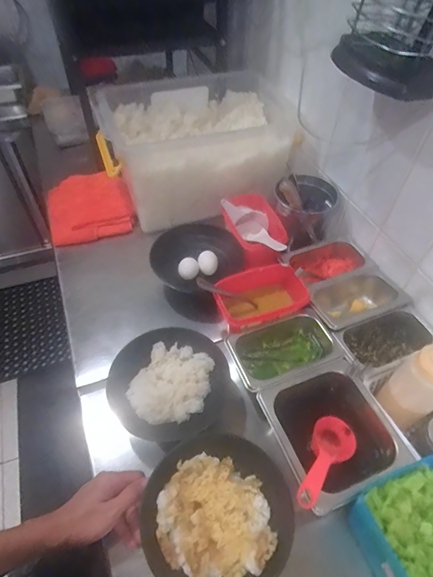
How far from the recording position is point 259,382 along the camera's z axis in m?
0.58

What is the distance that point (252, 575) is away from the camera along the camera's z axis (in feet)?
1.44

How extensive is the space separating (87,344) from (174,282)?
0.662 feet

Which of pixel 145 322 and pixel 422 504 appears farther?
pixel 145 322

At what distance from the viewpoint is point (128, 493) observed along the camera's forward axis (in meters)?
0.47

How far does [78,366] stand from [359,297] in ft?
1.83

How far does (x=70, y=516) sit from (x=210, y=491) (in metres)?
0.17

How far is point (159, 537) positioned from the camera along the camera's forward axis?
0.45 m

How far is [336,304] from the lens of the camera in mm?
735

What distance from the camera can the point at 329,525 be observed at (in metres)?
0.57

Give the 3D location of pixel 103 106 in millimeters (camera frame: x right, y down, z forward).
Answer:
(-252, -405, 822)

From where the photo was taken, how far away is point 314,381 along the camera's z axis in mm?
578

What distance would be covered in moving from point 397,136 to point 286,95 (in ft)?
0.94

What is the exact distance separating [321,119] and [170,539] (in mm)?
788

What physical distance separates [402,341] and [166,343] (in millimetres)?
439

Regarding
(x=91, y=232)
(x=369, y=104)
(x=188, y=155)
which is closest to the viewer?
(x=369, y=104)

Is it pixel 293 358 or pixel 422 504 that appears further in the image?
pixel 293 358

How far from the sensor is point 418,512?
45.5 centimetres

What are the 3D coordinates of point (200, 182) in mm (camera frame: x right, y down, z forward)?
(-35, -230, 800)

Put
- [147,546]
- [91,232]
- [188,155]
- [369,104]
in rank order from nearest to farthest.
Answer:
[147,546], [369,104], [188,155], [91,232]

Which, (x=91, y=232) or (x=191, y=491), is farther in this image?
(x=91, y=232)

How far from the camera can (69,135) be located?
3.600 feet

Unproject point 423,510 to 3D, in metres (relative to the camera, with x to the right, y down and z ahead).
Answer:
(0.256, 0.274, 0.457)
